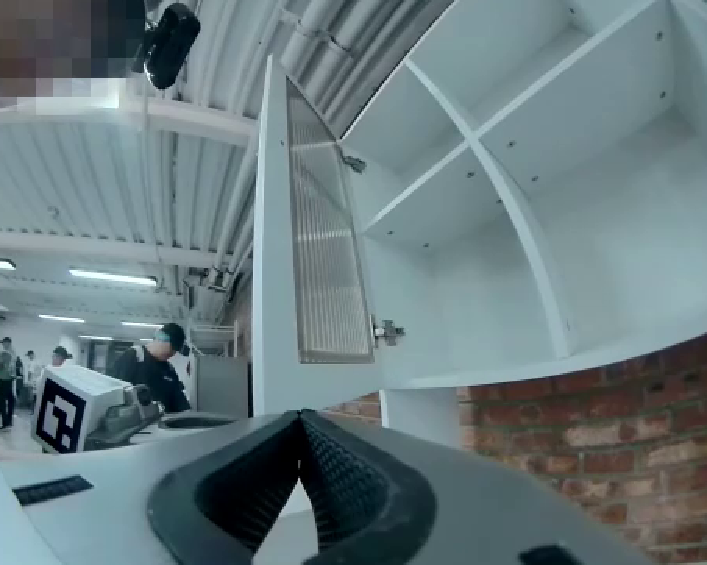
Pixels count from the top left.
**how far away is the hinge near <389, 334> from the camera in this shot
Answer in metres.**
Roughly 0.43 m

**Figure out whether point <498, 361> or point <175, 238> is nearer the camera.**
Point <498, 361>

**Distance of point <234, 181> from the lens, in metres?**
Roughly 1.80 m

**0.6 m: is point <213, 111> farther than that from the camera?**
Yes

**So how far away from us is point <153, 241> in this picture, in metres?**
Roughly 2.14 m

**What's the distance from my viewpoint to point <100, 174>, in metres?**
Roughly 1.19 m

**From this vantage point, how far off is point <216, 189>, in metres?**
Roughly 1.82 m

